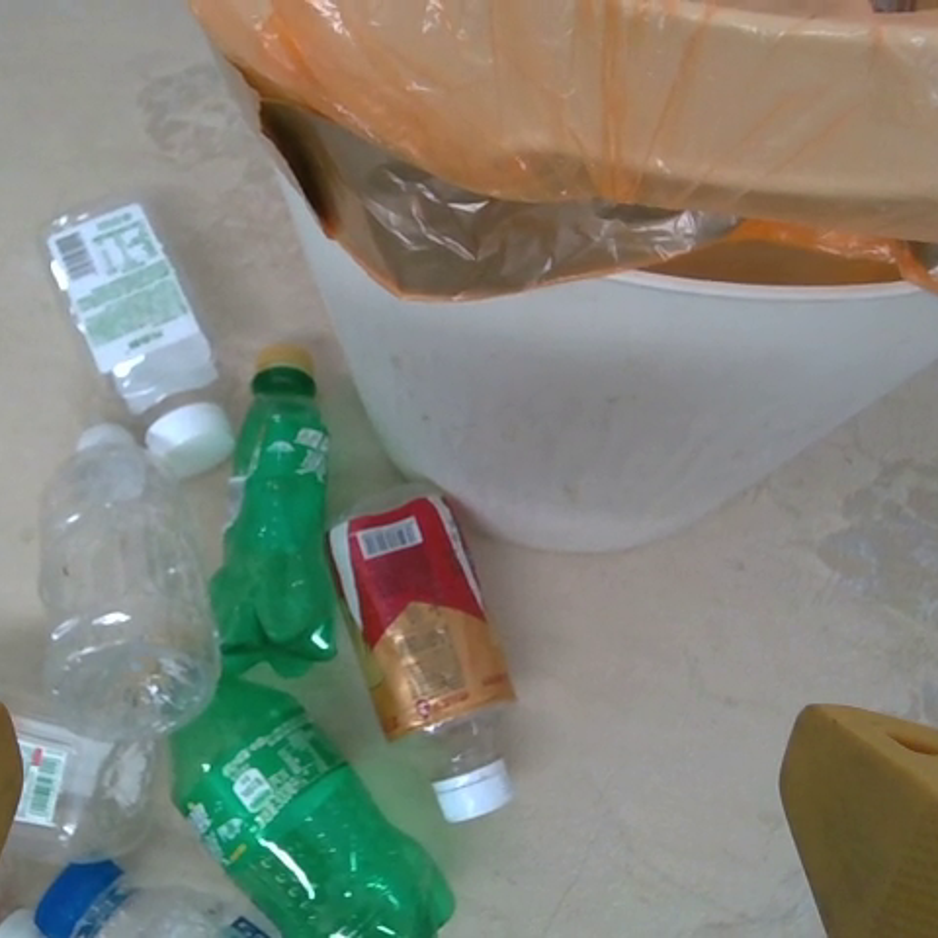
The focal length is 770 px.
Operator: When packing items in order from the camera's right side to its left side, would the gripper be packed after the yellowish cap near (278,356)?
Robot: No.
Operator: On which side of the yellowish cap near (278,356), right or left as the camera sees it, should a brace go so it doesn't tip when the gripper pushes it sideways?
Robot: Left.
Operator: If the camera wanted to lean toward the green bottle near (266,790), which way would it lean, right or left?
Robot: Left.
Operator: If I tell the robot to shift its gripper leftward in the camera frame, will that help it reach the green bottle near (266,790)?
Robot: Yes.
